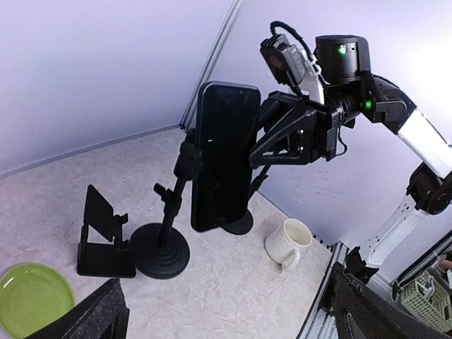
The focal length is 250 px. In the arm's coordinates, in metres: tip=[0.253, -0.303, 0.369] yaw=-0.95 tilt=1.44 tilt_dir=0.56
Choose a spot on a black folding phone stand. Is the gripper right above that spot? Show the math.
Black folding phone stand: pixel (97, 259)
Going straight down, the gripper lands: below the picture
Error right in the picture ~ -0.113 m
Error up in the picture ~ 0.195 m
Picture right, in the arm's axes = (cos(yaw), sin(yaw)) = (cos(-0.95), sin(-0.95)) = (0.582, -0.813)
Picture up, in the arm's axes = (-sin(yaw), cos(yaw)) = (0.813, 0.582)
Move = error right * picture right + error up * picture up = -0.113 * (0.582, -0.813) + 0.195 * (0.813, 0.582) = (0.093, 0.205) m
Goal = tip + move = (0.253, -0.303) + (0.093, 0.205) = (0.346, -0.098) m
Distance to move = sqrt(0.093**2 + 0.205**2) = 0.225 m
Lined up (within 0.02 m)? 0.225 >= 0.02, so no
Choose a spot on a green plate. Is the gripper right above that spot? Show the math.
Green plate: pixel (37, 296)
Going straight down, the gripper lands: below the picture
Error right in the picture ~ -0.194 m
Error up in the picture ~ 0.079 m
Picture right, in the arm's axes = (cos(yaw), sin(yaw)) = (cos(-0.95), sin(-0.95)) = (0.582, -0.813)
Picture up, in the arm's axes = (-sin(yaw), cos(yaw)) = (0.813, 0.582)
Move = error right * picture right + error up * picture up = -0.194 * (0.582, -0.813) + 0.079 * (0.813, 0.582) = (-0.049, 0.204) m
Goal = tip + move = (0.253, -0.303) + (-0.049, 0.204) = (0.204, -0.099) m
Distance to move = sqrt((-0.049)**2 + 0.204**2) = 0.210 m
Lined up (within 0.02 m)? 0.210 >= 0.02, so no
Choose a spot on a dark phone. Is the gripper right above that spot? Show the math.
Dark phone: pixel (228, 106)
Going straight down, the gripper lands: below the picture
Error right in the picture ~ -0.007 m
Error up in the picture ~ 0.164 m
Picture right, in the arm's axes = (cos(yaw), sin(yaw)) = (cos(-0.95), sin(-0.95)) = (0.582, -0.813)
Picture up, in the arm's axes = (-sin(yaw), cos(yaw)) = (0.813, 0.582)
Move = error right * picture right + error up * picture up = -0.007 * (0.582, -0.813) + 0.164 * (0.813, 0.582) = (0.129, 0.101) m
Goal = tip + move = (0.253, -0.303) + (0.129, 0.101) = (0.382, -0.202) m
Distance to move = sqrt(0.129**2 + 0.101**2) = 0.164 m
Lined up (within 0.02 m)? 0.164 >= 0.02, so no
